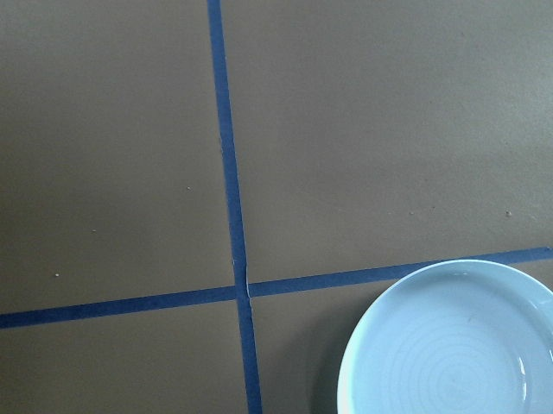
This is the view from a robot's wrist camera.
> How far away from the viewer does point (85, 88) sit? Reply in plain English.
The estimated depth of point (85, 88) from the camera is 0.301 metres.
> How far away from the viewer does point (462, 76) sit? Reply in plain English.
The estimated depth of point (462, 76) from the camera is 0.318 metres.
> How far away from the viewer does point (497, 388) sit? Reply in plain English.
The estimated depth of point (497, 388) from the camera is 0.290 metres.
